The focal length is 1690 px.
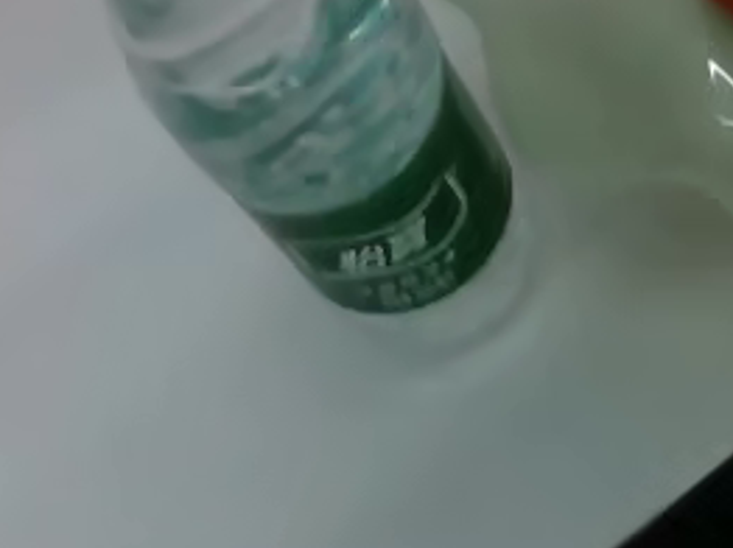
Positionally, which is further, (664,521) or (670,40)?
(670,40)

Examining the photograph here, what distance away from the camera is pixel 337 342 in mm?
457

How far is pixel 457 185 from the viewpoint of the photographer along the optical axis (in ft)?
1.283

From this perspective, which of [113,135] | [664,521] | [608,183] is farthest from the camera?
[113,135]

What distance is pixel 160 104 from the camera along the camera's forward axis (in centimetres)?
36.1

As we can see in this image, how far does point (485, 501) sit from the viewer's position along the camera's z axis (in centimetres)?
42.1

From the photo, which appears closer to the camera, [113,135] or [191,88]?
[191,88]

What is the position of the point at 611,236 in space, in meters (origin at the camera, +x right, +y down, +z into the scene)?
(0.064, -0.010, 0.440)

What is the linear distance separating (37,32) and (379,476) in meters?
0.193

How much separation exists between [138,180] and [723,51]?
17.2 centimetres

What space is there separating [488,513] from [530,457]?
1.8 cm

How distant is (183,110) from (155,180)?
14.7 centimetres

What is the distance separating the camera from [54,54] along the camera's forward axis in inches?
21.10

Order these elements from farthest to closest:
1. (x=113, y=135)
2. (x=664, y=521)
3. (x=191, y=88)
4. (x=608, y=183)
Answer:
(x=113, y=135) → (x=608, y=183) → (x=191, y=88) → (x=664, y=521)

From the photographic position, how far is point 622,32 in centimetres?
44.9

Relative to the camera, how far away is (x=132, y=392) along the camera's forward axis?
0.473m

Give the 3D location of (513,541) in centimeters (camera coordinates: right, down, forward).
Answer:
(3.6, 6.6, 41.3)

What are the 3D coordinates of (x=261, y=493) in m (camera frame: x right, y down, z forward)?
(-0.027, 0.057, 0.445)

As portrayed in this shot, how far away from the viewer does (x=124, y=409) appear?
1.548 feet

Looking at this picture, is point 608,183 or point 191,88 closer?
point 191,88

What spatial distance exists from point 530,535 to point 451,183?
0.091 m

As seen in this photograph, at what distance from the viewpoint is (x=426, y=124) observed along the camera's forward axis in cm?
37.3

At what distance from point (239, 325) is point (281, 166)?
11.4cm
